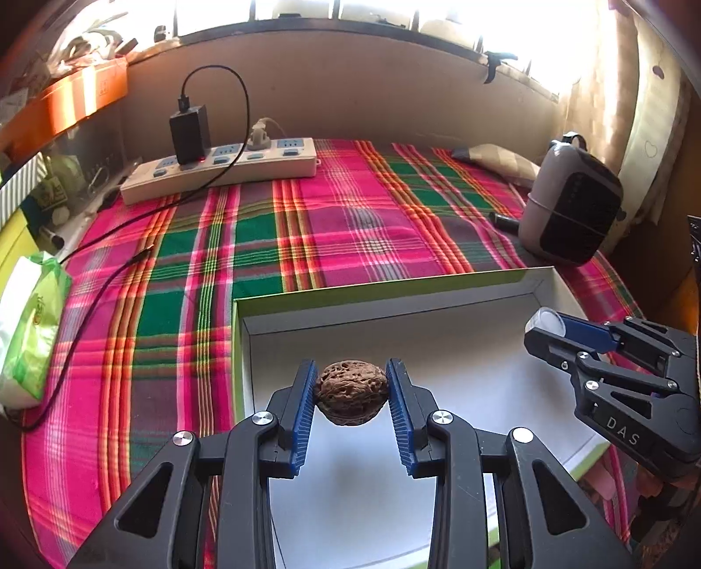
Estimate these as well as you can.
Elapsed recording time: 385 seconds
Point (330,169) and point (349,306): which of them is farther from the lens?
point (330,169)

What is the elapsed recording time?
The elapsed recording time is 385 seconds.

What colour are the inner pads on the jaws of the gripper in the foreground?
The inner pads on the jaws are blue.

Say how far point (330,169) is from the walnut near (352,391). Use inches.
11 inches

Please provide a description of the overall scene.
A gripper holds a brown, wrinkled object between its two jaws above an open, shallow box. The box rests on a brightly coloured plaid cloth, with a power strip behind it and a second gripper on the right. Bright light enters through a window at the back.

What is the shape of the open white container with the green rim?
Rectangular, with low sides

For the log: distance between point (325,305) and point (476,330)? Use inches.
4 inches

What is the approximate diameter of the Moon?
The Moon is approximately 3,474 kilometres in diameter.

